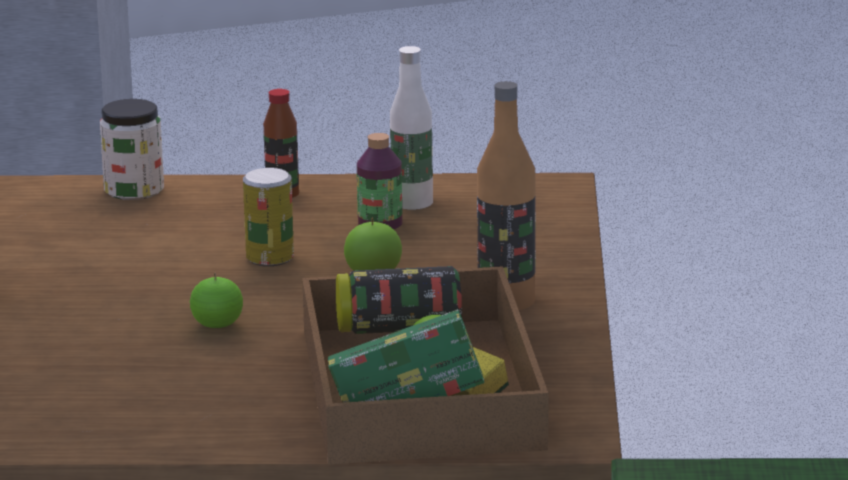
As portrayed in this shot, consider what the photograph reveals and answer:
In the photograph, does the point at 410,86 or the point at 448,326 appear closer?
the point at 448,326

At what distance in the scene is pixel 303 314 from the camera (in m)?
3.572

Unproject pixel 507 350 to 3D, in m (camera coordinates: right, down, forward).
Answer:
(0.106, 0.140, 3.511)

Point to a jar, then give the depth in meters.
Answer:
[395, 297], 3.435 meters

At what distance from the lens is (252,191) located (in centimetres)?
374.1

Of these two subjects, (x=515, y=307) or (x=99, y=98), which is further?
(x=99, y=98)

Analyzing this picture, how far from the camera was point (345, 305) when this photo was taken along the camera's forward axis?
3.431 metres

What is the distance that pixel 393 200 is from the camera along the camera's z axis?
388.2 centimetres

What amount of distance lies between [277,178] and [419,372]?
598 mm

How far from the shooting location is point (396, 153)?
3.944 meters

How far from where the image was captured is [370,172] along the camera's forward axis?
3.861 m

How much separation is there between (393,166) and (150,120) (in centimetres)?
37.6

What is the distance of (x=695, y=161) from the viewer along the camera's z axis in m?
6.041

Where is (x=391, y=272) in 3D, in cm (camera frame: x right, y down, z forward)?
(-4.1, 4.1, 345.6)

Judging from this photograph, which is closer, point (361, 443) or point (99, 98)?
point (361, 443)

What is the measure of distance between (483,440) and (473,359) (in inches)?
3.79

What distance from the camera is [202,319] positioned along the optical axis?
3.570m

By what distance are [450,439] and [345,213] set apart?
0.781 meters
